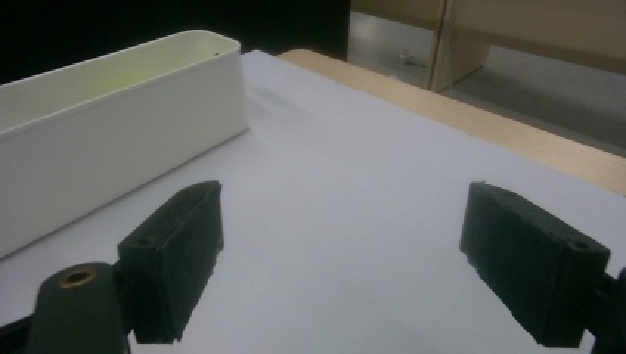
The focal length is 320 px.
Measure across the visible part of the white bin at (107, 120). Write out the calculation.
Actual size ≈ 13.0 cm
Edge pixels: (77, 64), (137, 184)
Apparent size = sqrt((137 - 77)^2 + (184 - 64)^2) = 134 px
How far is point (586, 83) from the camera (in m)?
1.809
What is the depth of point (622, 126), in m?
1.501
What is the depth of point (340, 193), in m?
0.289
